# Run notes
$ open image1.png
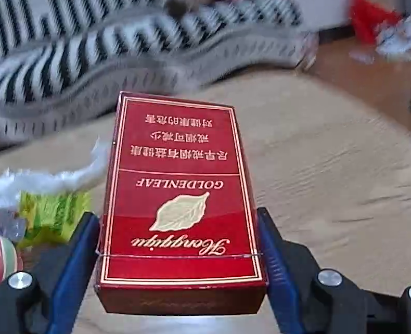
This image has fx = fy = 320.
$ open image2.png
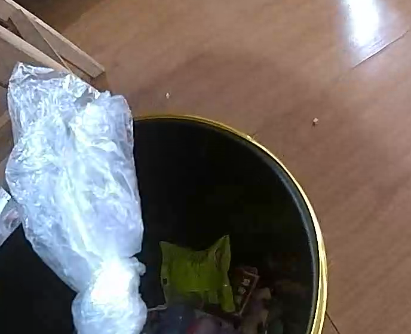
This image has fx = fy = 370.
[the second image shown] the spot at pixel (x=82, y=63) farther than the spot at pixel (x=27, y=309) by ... 44.2 centimetres
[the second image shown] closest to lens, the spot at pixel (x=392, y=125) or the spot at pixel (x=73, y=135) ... The spot at pixel (x=73, y=135)
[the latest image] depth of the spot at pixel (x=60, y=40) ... 64.9 centimetres
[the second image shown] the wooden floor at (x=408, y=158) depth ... 49.1 centimetres
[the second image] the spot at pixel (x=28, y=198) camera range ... 11.8 centimetres
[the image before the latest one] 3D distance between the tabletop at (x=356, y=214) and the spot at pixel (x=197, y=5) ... 91.9 centimetres
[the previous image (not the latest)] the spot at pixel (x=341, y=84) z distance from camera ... 142.8 centimetres
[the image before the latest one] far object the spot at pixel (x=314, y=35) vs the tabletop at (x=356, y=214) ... The spot at pixel (x=314, y=35)
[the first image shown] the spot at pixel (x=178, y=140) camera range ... 13.3 centimetres
